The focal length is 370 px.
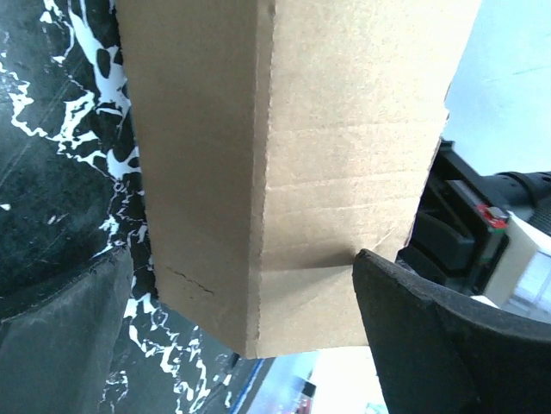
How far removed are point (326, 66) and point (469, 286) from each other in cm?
18.8

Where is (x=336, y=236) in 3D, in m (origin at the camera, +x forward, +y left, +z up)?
(0.142, -0.022, -0.011)

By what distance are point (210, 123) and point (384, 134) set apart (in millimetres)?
56

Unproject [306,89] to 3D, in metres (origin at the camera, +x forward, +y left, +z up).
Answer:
(0.107, -0.009, 0.034)

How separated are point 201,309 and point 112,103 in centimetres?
9.9

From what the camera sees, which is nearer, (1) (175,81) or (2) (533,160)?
(1) (175,81)

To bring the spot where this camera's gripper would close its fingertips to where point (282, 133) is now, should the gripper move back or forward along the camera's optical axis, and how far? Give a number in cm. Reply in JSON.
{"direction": "back", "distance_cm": 3.5}

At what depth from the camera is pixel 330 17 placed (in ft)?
0.322

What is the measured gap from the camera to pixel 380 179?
13.2 centimetres

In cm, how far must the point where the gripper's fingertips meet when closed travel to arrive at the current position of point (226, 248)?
0.7

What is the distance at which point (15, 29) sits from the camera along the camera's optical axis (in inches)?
3.79

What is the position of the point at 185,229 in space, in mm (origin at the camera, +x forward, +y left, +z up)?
(154, 38, -10)

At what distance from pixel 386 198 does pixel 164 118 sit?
0.279 ft

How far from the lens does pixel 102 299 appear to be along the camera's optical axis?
116 mm

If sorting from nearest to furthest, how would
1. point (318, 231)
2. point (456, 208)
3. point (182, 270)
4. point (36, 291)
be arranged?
point (36, 291)
point (318, 231)
point (182, 270)
point (456, 208)

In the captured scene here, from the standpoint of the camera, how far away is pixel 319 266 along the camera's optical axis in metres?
0.148

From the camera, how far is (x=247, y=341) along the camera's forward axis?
0.165 meters

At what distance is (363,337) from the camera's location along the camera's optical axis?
181mm

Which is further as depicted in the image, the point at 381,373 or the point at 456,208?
the point at 456,208

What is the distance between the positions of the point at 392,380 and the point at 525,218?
7.33 inches

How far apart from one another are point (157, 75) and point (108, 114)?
0.085 feet

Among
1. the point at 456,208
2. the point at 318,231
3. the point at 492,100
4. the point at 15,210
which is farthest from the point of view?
the point at 492,100

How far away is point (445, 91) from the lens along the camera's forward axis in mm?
120

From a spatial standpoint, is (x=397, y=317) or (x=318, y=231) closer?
(x=397, y=317)

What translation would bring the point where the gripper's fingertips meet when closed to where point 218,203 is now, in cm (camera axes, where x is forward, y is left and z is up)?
(-1.3, 0.7, 2.0)

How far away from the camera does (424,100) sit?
0.391 ft

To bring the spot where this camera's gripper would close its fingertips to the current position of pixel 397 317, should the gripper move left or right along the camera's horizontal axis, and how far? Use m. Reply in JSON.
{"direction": "right", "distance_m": 0.048}
